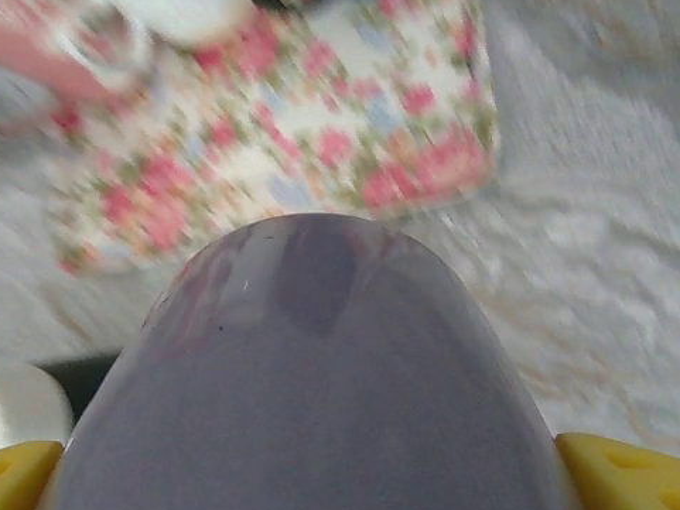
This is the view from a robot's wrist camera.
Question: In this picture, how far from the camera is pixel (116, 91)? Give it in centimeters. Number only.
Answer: 35.6

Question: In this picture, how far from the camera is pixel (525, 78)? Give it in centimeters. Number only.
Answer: 26.2

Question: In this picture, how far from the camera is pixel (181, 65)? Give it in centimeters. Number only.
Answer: 35.0

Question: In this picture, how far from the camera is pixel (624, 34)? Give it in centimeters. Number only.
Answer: 24.6

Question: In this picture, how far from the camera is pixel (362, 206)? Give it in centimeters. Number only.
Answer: 28.5

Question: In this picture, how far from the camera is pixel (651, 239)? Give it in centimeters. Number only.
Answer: 23.3

